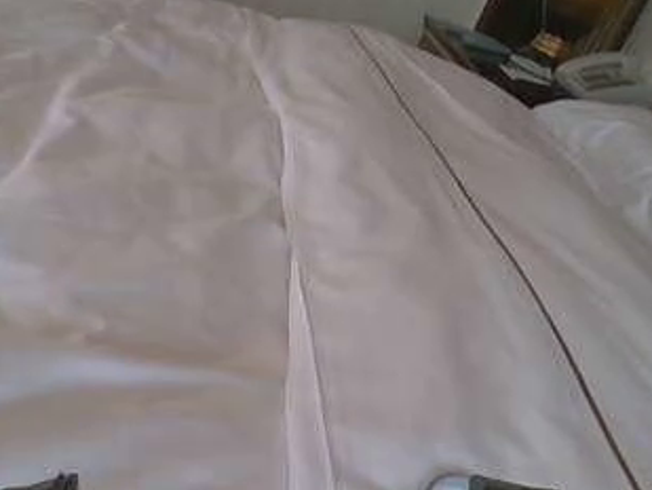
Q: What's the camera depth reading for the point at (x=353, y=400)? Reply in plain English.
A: 0.48m.
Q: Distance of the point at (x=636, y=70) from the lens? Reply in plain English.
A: Its depth is about 2.16m.
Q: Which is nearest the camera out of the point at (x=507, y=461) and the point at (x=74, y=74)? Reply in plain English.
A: The point at (x=507, y=461), by the look of it.
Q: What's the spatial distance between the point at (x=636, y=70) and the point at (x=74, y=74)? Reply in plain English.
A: About 1.67m apart.
